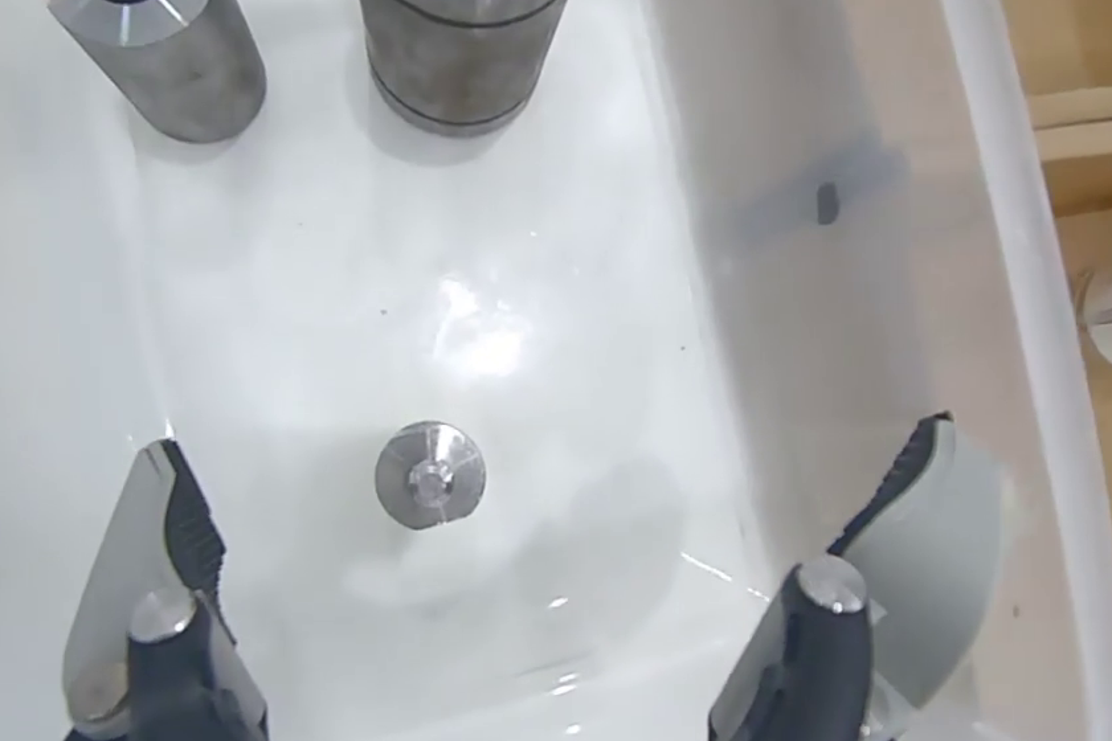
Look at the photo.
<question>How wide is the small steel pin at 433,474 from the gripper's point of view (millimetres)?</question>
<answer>To fit around the small steel pin at 433,474, the fingers should spread 25 millimeters.</answer>
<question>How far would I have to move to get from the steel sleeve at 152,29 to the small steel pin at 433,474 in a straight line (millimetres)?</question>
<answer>The 3D distance between the steel sleeve at 152,29 and the small steel pin at 433,474 comes to 113 millimeters.</answer>
